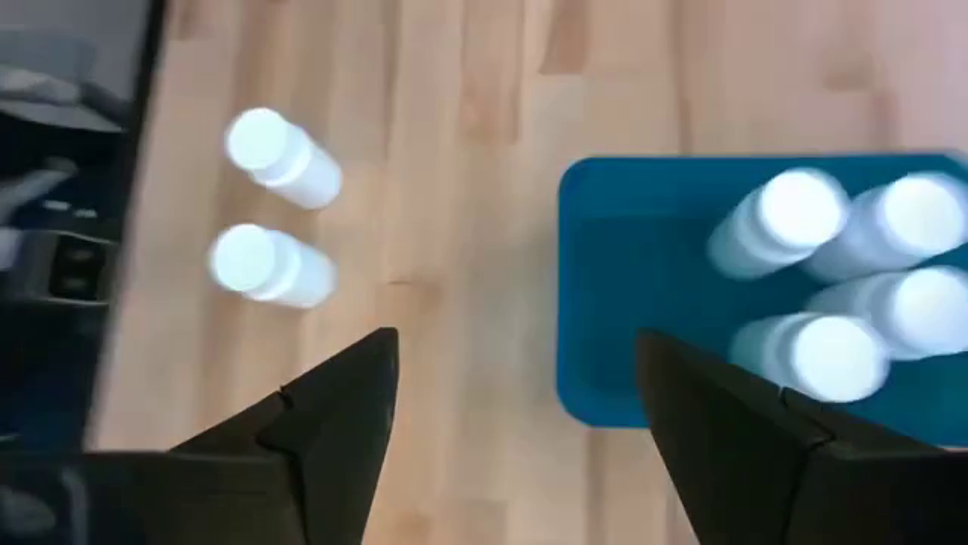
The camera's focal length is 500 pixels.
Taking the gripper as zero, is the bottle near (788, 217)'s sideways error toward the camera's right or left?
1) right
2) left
1
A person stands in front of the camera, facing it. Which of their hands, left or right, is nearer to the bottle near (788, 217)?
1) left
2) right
1
